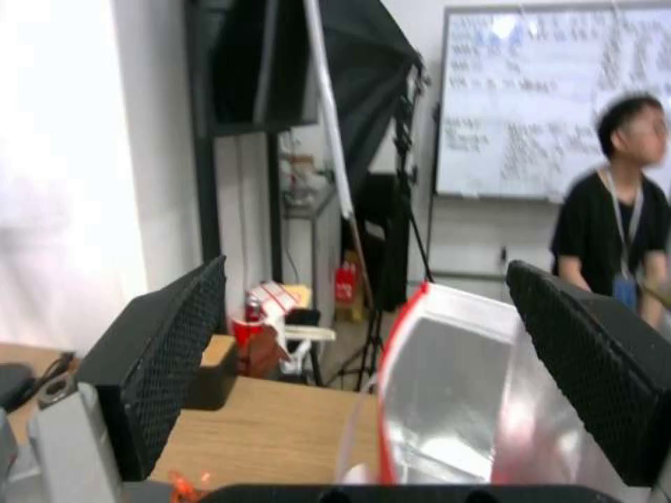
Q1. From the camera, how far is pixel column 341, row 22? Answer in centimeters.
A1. About 109.8cm

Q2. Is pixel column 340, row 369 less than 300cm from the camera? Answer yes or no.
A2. Yes

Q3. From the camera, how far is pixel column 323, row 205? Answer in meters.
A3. About 1.989m

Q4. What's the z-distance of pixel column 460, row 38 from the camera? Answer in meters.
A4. About 2.179m

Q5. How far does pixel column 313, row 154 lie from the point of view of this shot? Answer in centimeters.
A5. About 256.8cm

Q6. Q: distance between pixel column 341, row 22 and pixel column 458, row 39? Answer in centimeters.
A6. About 141.1cm

